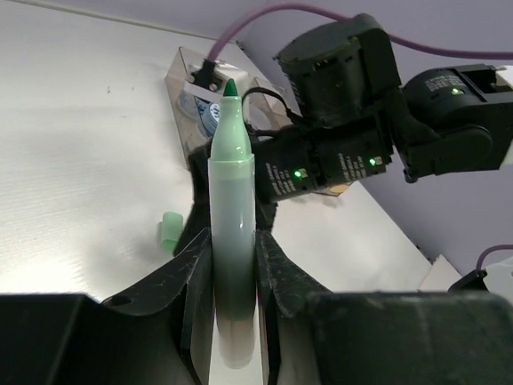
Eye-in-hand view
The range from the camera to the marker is 10.9 centimetres.
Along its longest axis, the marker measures 9.8 centimetres.
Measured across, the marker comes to 1.5 centimetres.
